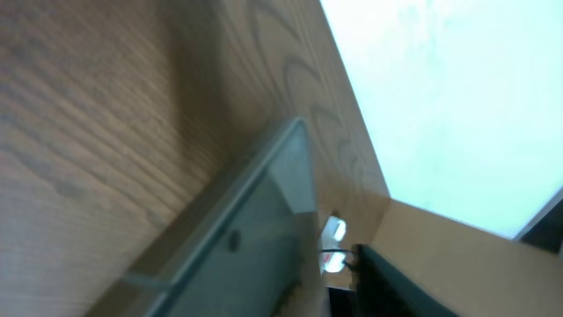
For pixel [463, 297] versus pixel [481, 33], closer to the camera is pixel [481, 33].
Of pixel [164, 106] and pixel [39, 59], the one farther from the camera is pixel [164, 106].
Pixel [151, 61] is at a depth of 23.8 cm.
Of pixel [496, 187] and pixel [211, 159], the camera is closer to pixel [211, 159].
Pixel [463, 297] and pixel [496, 187] are 39.3 cm apart.
Pixel [211, 159] and pixel [164, 106] sit about 8.3 cm from each other.
